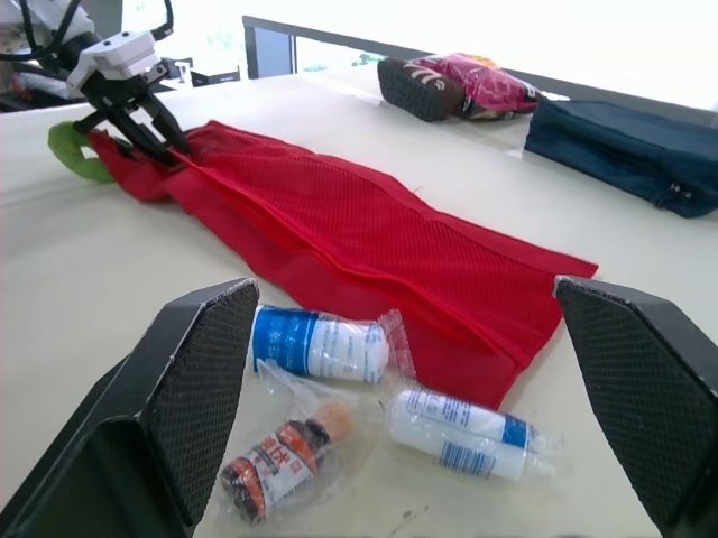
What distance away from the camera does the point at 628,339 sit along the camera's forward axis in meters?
0.075

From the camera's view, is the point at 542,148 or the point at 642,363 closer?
the point at 642,363

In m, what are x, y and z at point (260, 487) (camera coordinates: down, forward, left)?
(0.090, 0.182, 0.041)

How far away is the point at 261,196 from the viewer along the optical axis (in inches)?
15.46

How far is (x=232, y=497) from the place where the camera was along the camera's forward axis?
0.623ft

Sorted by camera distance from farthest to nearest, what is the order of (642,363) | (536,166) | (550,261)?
(536,166) > (550,261) > (642,363)

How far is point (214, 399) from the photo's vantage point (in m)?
0.076

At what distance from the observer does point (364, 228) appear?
1.178 ft

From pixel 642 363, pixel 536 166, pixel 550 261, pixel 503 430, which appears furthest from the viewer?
pixel 536 166

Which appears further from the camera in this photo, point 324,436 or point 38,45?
point 38,45

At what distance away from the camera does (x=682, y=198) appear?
0.426 m

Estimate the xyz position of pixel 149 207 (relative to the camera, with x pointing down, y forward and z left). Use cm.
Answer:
(-5.8, 40.1, 19.3)

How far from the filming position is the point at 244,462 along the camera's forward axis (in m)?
0.186

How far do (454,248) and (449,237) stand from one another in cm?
1.6

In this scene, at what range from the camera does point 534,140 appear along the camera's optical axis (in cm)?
54.4

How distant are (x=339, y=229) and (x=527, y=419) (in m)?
0.200

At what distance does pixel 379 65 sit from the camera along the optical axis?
0.684 meters

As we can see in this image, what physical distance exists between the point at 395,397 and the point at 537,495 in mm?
78

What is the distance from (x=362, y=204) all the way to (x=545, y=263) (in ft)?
0.522

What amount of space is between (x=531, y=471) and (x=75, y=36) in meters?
0.478

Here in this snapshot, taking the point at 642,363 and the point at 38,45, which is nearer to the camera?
the point at 642,363

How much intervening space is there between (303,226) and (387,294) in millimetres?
104

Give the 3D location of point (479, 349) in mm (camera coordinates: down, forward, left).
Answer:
(47, 260, -71)
